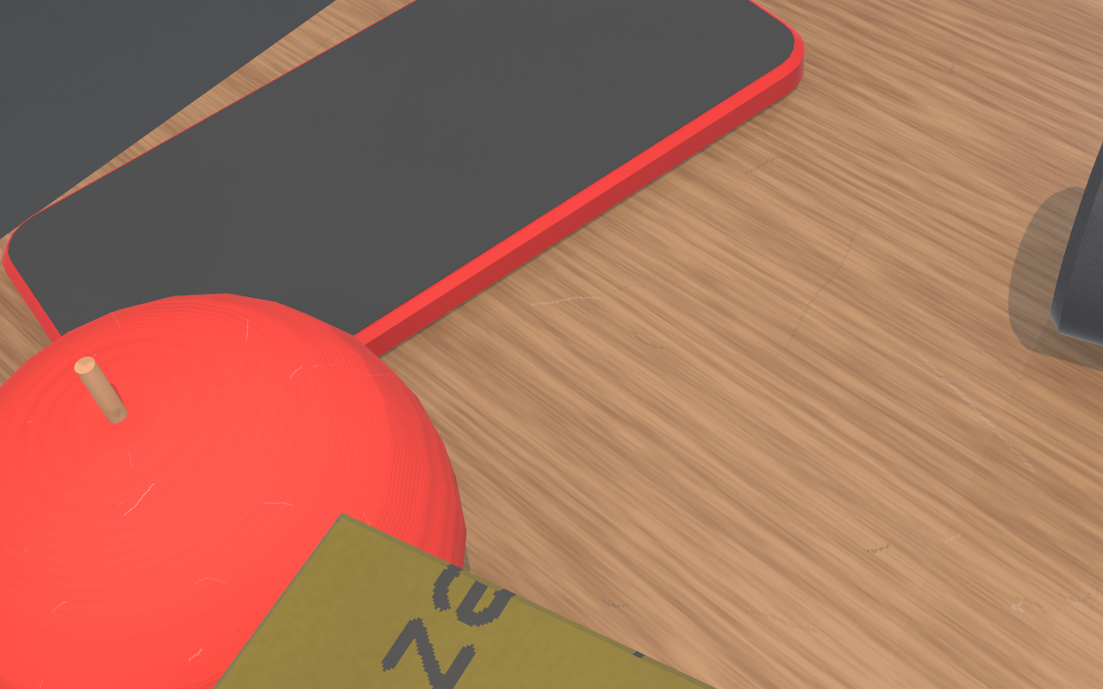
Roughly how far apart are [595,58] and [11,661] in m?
0.172

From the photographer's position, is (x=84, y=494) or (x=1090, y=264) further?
(x=1090, y=264)

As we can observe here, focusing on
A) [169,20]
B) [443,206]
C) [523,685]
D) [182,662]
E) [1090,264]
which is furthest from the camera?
[169,20]

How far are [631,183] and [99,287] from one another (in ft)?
0.339

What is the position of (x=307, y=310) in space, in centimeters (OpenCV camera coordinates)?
(-4.5, -0.6, 25.7)

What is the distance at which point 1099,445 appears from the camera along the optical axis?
0.747 ft

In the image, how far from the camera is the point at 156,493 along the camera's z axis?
6.53 inches

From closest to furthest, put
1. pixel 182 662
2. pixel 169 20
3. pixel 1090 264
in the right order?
pixel 182 662, pixel 1090 264, pixel 169 20

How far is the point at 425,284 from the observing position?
25.7cm

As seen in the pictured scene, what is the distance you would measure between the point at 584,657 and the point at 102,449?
0.234 ft

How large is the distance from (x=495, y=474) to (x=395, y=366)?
0.103 ft

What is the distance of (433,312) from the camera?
25.9cm

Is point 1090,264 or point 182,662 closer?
point 182,662

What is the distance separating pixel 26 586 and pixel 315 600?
0.158 ft

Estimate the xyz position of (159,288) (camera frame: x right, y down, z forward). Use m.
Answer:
(-0.074, -0.011, 0.266)

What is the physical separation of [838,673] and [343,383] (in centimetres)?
8.7

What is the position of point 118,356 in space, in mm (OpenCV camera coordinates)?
(-55, 2, 179)

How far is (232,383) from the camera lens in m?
0.175

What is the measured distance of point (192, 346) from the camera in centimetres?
17.9

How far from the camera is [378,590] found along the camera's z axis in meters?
0.137

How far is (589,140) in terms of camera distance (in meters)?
0.275

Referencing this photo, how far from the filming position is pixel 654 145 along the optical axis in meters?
0.272
